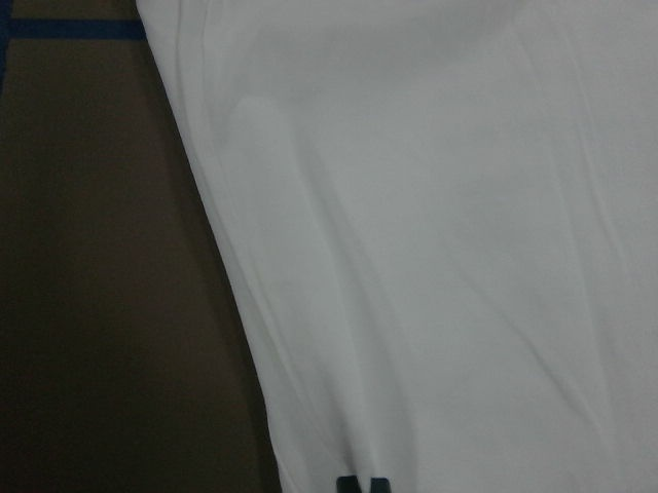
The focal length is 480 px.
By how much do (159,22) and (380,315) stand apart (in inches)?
6.12

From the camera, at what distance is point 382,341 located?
0.606ft

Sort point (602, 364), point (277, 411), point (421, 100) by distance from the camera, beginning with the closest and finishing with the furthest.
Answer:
point (277, 411) → point (602, 364) → point (421, 100)

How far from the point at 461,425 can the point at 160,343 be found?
4.67 inches

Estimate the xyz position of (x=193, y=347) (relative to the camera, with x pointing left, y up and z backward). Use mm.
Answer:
(51, -37, -180)

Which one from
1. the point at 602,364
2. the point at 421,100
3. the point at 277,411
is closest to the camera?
the point at 277,411

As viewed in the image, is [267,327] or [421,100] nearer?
[267,327]

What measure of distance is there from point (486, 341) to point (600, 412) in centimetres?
5.3

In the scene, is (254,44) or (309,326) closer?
(309,326)

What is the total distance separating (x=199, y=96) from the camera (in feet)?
0.653

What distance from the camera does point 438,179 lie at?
209 mm

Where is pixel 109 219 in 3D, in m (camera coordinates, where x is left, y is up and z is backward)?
(0.087, 0.012, -0.190)

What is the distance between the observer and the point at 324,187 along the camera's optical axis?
0.197 m

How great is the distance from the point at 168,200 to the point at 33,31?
10.0cm

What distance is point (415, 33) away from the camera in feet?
0.720

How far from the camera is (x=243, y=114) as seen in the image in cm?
20.1

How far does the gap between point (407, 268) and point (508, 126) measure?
3.30 inches

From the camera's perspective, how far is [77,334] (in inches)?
7.05

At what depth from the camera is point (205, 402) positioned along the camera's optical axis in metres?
0.176

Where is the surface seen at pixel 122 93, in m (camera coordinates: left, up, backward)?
(0.088, 0.066, -0.203)

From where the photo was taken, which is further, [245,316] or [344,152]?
[344,152]

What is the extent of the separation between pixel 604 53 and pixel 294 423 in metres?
0.222

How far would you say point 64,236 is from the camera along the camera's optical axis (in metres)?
0.187
